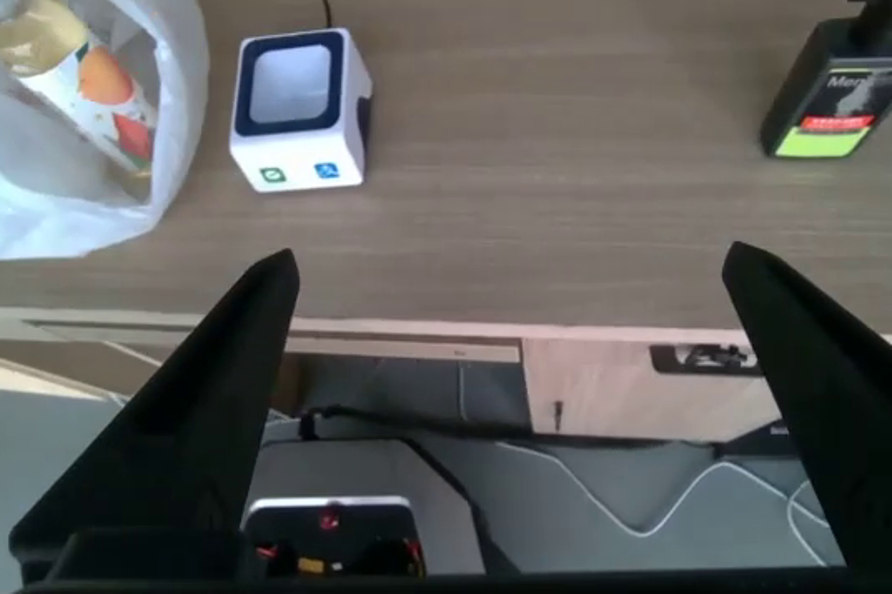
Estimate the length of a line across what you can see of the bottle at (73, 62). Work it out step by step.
True size ≈ 5.7 cm
Edge pixels: (40, 97), (96, 39)
Size in pixels = √((96 − 40)² + (97 − 39)²) = 81 px
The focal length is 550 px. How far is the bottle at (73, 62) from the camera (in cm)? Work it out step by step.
Depth = focal length × true size / size in pixels = 550 × 5.7 / 81 = 38.7 cm
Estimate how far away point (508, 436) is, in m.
1.062
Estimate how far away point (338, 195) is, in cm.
45.4
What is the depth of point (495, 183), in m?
0.440
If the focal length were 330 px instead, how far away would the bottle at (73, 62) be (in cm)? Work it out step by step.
Depth = focal length × true size / size in pixels = 330 × 5.7 / 81 = 23.2 cm
